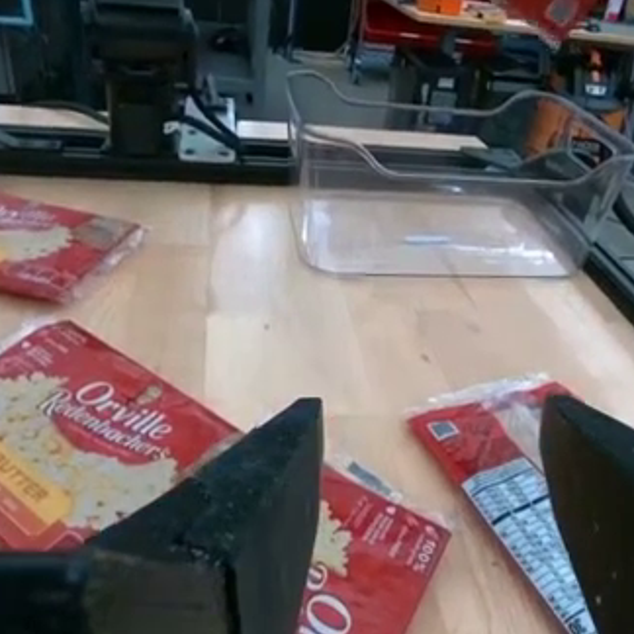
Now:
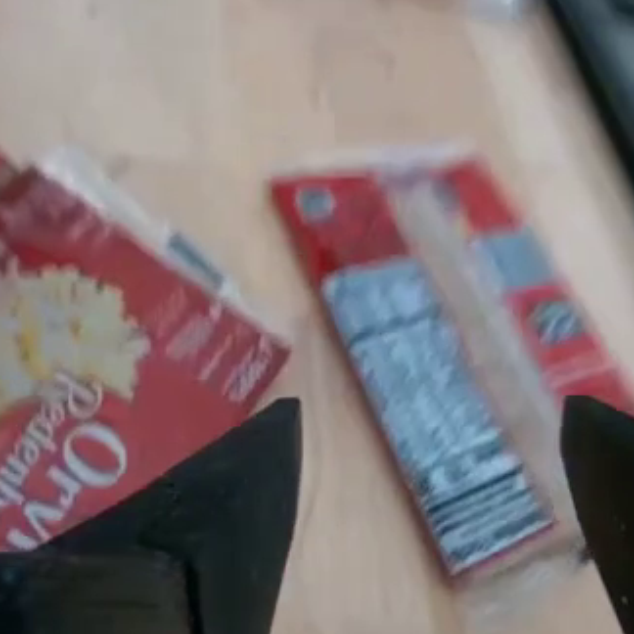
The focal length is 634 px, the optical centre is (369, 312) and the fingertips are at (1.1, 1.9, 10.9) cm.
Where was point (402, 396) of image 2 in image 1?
[542, 559]
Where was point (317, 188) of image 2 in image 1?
[442, 419]
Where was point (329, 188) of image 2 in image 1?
[450, 418]
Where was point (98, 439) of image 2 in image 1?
[329, 604]
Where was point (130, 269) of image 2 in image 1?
[329, 487]
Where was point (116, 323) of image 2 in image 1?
[327, 524]
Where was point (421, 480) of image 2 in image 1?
[573, 624]
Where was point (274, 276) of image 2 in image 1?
[425, 484]
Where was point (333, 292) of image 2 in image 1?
[471, 489]
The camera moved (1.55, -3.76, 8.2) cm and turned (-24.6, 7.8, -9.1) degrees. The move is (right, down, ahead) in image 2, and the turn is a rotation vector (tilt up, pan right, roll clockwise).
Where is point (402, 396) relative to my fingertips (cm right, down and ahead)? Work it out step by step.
Same point in image 1: (542, 559)
Lens distortion: small
Corrected for the turn = (542, 559) rotated by (24.6, -7.8, 9.1) degrees = (426, 289)
Disparity in y = 289 - 396 = -107 px
Pixels from centre = 289 - 312 = -23 px
Depth = (focal length * move down - pixels from centre * move ahead) / disparity = (634 * (-3.76) - (-23) * 8.2) / (-107) = (-2383.84 - (-188.6)) / (-107) = -2195.24 / (-107) = 20.5 cm
Right of the camera = (x - centre x) * depth / focal length = (402 - 369) * 20.5 / 634 = 1.1 cm
Down from the camera = (y - centre y) * depth / focal length = (396 - 312) * 20.5 / 634 = 2.7 cm
Offset = (right, down, depth) - fingertips = (1.1, 2.7, 20.5) - (1.1, 1.9, 10.9) = (0.0, 0.8, 9.6) cm
Between the fingers? no
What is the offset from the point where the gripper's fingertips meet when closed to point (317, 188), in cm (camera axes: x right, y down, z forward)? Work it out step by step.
Same point in image 1: (442, 419)
Lens distortion: small
Corrected for the turn = (442, 419) rotated by (24.6, -7.8, 9.1) degrees = (359, 146)
Disparity in x = 359 - 317 = 42 px
Pixels from centre = 359 - 369 = -10 px
Depth = (focal length * move right - pixels from centre * move ahead) / disparity = (634 * 1.55 - (-10) * 8.2) / 42 = (982.7 - (-82)) / 42 = 1064.7 / 42 = 25.4 cm
Right of the camera = (x - centre x) * depth / focal length = (317 - 369) * 25.4 / 634 = -2.1 cm
Down from the camera = (y - centre y) * depth / focal length = (188 - 312) * 25.4 / 634 = -5.0 cm
Offset = (right, down, depth) - fingertips = (-2.1, -5.0, 25.4) - (1.1, 1.9, 10.9) = (-3.2, -6.9, 14.5) cm
Between the fingers? no
